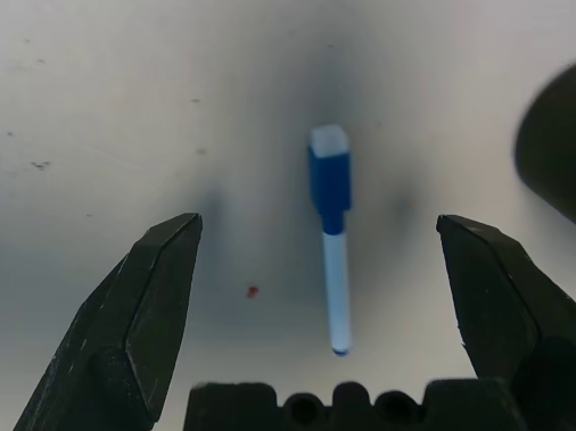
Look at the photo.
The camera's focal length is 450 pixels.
Depth estimate for point (570, 123), please. Answer in cm.
Answer: around 14.8 cm
Give the 3D distance separating point (426, 174) and point (89, 382). Answer in cm.
Answer: around 13.4 cm
How far away does point (467, 33) sit from the point where this was shot (cm)?
Answer: around 14.3 cm
closer to camera: point (575, 198) or point (89, 382)?
Answer: point (89, 382)
how far away is point (565, 134) from the camera in this shot
Answer in cm.
Answer: around 15.1 cm
How distant is point (46, 281) from point (565, 134) (cm)?
Answer: around 18.5 cm
From point (467, 33), how far is point (570, 123) (cm)?
Answer: around 4.6 cm
How far from the camera would you say point (46, 281) is (cm)?
Answer: around 15.5 cm
